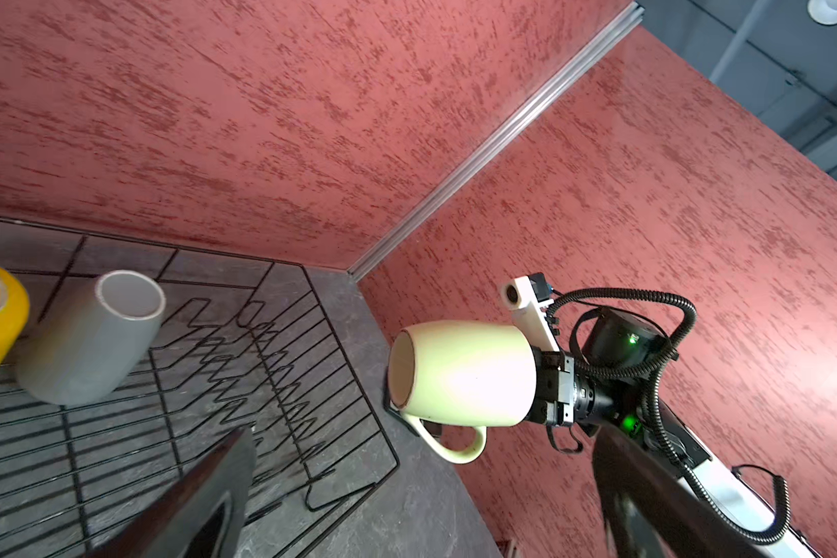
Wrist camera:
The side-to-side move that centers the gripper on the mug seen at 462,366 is 32mm to the right.
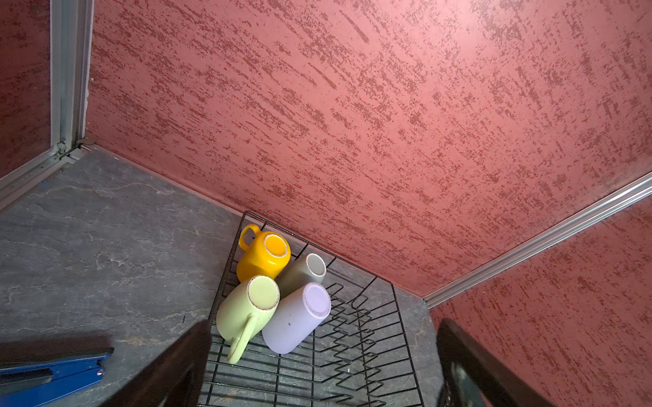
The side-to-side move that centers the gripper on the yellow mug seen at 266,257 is 103mm to the left.
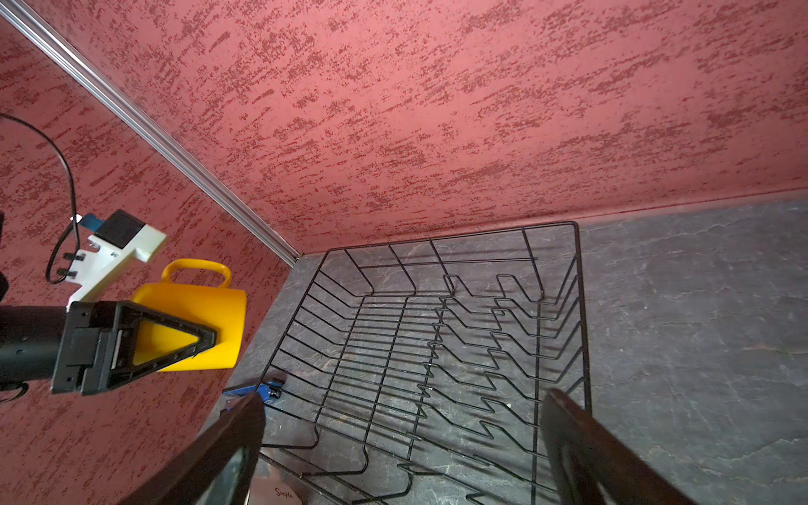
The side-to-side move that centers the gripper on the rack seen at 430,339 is 57mm to the right.
